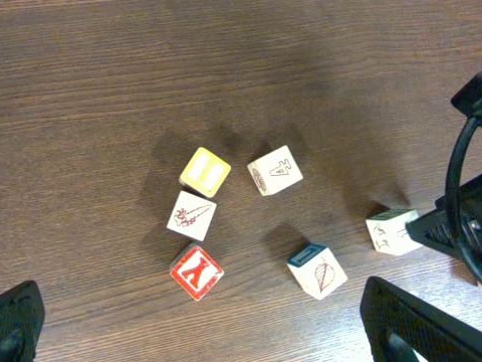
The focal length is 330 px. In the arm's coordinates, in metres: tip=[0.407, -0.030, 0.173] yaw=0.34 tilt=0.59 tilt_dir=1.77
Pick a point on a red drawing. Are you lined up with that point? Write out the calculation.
Red drawing: at (185, 221)
Where the gripper would land: (184, 250)
Error right in the picture ≈ -0.001 m
Error up in the picture ≈ 0.022 m
Picture right, in the arm's axes = (cos(yaw), sin(yaw)) = (cos(0.34), sin(0.34)) = (0.943, 0.333)
Picture up, in the arm's axes = (-sin(yaw), cos(yaw)) = (-0.333, 0.943)
Move = error right × picture right + error up × picture up = -0.001 × (0.943, 0.333) + 0.022 × (-0.333, 0.943) = (-0.008, 0.020) m
New position = tip + move = (0.407, -0.030) + (-0.008, 0.020) = (0.399, -0.010) m
Length of the move = √((-0.008)² + 0.020²) = 0.022 m
Lined up (within 0.02 m)? 0.022 ≥ 0.02, so no
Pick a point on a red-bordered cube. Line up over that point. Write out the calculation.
Red-bordered cube: at (196, 270)
Where the gripper would land: (184, 250)
Error right in the picture ≈ 0.009 m
Error up in the picture ≈ -0.015 m
Picture right, in the arm's axes = (cos(yaw), sin(yaw)) = (cos(0.34), sin(0.34)) = (0.943, 0.333)
Picture up, in the arm's axes = (-sin(yaw), cos(yaw)) = (-0.333, 0.943)
Move = error right × picture right + error up × picture up = 0.009 × (0.943, 0.333) + (-0.015) × (-0.333, 0.943) = (0.013, -0.011) m
New position = tip + move = (0.407, -0.030) + (0.013, -0.011) = (0.420, -0.041) m
Length of the move = √(0.013² + (-0.011)²) = 0.017 m
Lined up before moving (within 0.02 m)? 0.017 < 0.02, so yes
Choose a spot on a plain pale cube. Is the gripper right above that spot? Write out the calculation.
Plain pale cube: at (274, 170)
Where the gripper would land: (184, 250)
Error right in the picture ≈ 0.069 m
Error up in the picture ≈ 0.063 m
Picture right, in the arm's axes = (cos(yaw), sin(yaw)) = (cos(0.34), sin(0.34)) = (0.943, 0.333)
Picture up, in the arm's axes = (-sin(yaw), cos(yaw)) = (-0.333, 0.943)
Move = error right × picture right + error up × picture up = 0.069 × (0.943, 0.333) + 0.063 × (-0.333, 0.943) = (0.044, 0.082) m
New position = tip + move = (0.407, -0.030) + (0.044, 0.082) = (0.451, 0.052) m
Length of the move = √(0.044² + 0.082²) = 0.093 m
Lined up (within 0.02 m)? 0.093 ≥ 0.02, so no
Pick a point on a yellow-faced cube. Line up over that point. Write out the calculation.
Yellow-faced cube: at (205, 174)
Where the gripper would land: (184, 250)
Error right in the picture ≈ 0.014 m
Error up in the picture ≈ 0.059 m
Picture right, in the arm's axes = (cos(yaw), sin(yaw)) = (cos(0.34), sin(0.34)) = (0.943, 0.333)
Picture up, in the arm's axes = (-sin(yaw), cos(yaw)) = (-0.333, 0.943)
Move = error right × picture right + error up × picture up = 0.014 × (0.943, 0.333) + 0.059 × (-0.333, 0.943) = (-0.006, 0.060) m
New position = tip + move = (0.407, -0.030) + (-0.006, 0.060) = (0.401, 0.030) m
Length of the move = √((-0.006)² + 0.060²) = 0.060 m
Lined up before moving (within 0.02 m)? 0.060 ≥ 0.02, so no
